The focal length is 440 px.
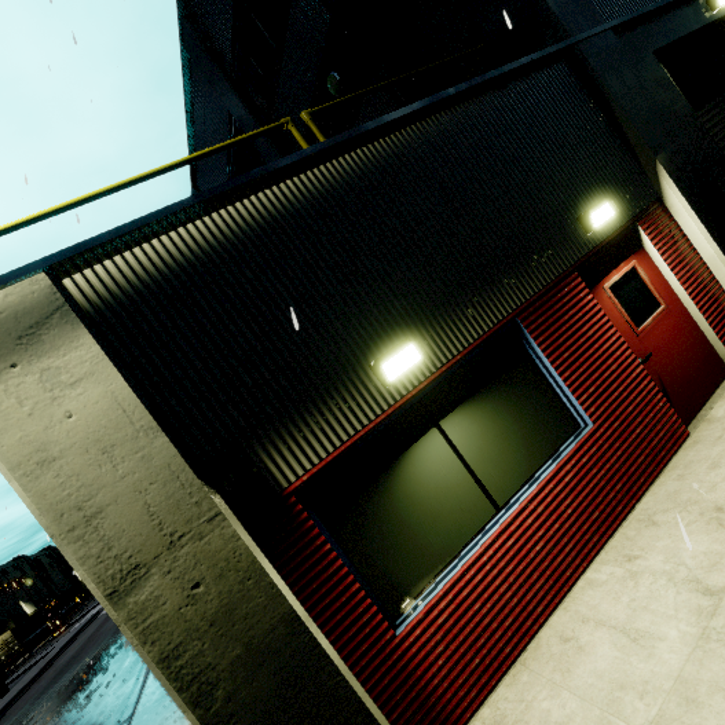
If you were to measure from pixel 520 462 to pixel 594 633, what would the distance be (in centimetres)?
165

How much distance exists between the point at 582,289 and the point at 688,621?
144 inches

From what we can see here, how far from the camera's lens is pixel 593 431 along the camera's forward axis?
4852mm

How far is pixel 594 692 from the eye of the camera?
3.00 meters

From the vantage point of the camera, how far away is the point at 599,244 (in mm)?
5683

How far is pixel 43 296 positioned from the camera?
3.34 m

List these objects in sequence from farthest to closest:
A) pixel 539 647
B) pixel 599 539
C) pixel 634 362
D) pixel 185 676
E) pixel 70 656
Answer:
1. pixel 70 656
2. pixel 634 362
3. pixel 599 539
4. pixel 539 647
5. pixel 185 676

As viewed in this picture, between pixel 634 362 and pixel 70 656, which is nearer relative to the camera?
pixel 634 362

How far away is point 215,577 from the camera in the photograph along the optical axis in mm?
3155

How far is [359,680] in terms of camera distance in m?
3.43

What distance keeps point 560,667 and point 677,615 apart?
985mm

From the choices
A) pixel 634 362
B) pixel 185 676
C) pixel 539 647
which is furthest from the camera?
pixel 634 362

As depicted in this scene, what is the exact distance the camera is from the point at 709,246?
616 centimetres

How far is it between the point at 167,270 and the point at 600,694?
15.5ft

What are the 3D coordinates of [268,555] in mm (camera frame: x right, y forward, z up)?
(-751, 3494, -1568)

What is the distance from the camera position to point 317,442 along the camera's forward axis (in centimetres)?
387

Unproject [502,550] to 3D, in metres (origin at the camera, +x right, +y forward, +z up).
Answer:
(1.37, 4.12, -1.84)

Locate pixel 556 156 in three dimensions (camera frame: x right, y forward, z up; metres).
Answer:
(2.55, 5.86, 2.68)

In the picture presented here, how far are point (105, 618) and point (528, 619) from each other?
4313 centimetres

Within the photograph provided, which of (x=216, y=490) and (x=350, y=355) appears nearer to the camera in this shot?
(x=216, y=490)

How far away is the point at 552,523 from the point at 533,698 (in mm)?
1596

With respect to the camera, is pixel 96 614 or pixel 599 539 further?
pixel 96 614

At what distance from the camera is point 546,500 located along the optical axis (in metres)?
4.42
